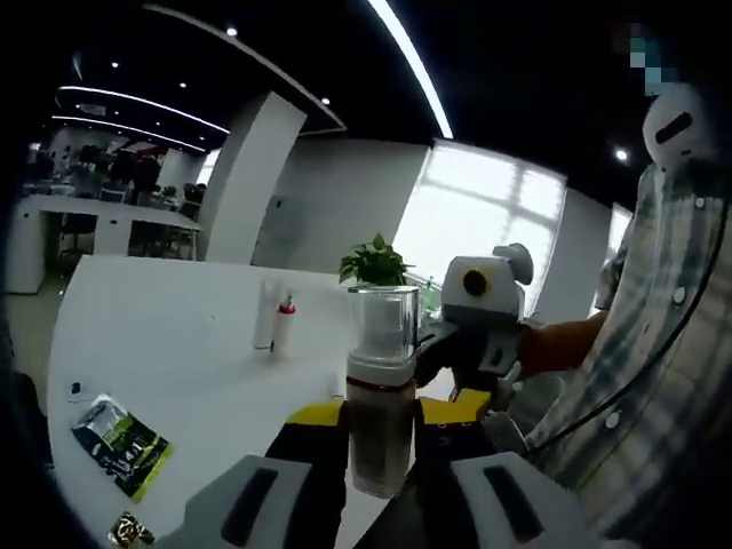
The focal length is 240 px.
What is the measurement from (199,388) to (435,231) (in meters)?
2.633

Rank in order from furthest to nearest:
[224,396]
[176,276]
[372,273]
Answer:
1. [372,273]
2. [176,276]
3. [224,396]

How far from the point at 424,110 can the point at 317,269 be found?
8.170 ft

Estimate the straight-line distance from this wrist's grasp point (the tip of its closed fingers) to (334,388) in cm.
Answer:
41.3

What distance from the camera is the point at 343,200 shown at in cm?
303.8

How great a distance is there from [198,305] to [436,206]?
2.581 metres

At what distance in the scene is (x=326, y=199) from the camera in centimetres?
313.8

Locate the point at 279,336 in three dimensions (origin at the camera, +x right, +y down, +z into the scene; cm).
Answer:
(-21.1, 10.3, 48.8)

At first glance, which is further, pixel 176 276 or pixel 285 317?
pixel 176 276

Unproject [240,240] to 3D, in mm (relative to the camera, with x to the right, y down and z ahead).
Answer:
(-1662, -595, 2575)

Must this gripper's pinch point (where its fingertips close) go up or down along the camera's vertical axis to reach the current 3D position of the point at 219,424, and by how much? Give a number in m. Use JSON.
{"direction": "down", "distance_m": 0.153}

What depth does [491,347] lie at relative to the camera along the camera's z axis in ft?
0.585

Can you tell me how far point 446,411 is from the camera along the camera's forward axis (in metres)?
0.088

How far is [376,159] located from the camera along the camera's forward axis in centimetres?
288.4

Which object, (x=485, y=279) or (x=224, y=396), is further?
(x=224, y=396)

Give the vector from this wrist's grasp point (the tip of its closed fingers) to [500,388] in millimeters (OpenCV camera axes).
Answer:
(95, 23, 29)

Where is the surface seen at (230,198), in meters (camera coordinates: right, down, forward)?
(-1.650, -1.026, 2.220)

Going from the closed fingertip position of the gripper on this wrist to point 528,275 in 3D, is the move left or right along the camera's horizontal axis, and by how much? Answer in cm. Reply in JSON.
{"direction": "right", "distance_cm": 13.8}

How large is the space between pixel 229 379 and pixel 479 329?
0.431 m

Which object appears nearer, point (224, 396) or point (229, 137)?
point (224, 396)

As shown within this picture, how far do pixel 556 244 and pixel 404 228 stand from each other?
1784 mm

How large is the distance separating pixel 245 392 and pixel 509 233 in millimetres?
2667

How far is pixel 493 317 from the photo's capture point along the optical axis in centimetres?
19.0

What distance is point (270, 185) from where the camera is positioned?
260.0 centimetres

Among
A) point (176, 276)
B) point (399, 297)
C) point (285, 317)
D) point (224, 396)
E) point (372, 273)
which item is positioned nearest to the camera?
point (399, 297)

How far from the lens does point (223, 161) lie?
216.2 centimetres

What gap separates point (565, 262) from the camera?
201.4 cm
